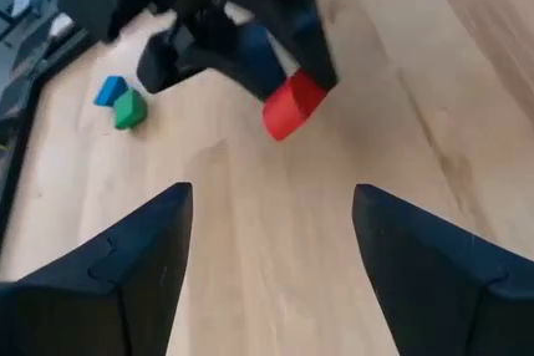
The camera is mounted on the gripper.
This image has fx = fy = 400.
If a vertical line swept across the image from left to right, which would it hit last: the green block at (130, 105) or the red block at (290, 106)?
a: the green block
b: the red block
Answer: b
Starting at the green block at (130, 105) in the picture, which direction, right or left, leads horizontally to the red block at (290, 106)?
a: right
b: left
Answer: a
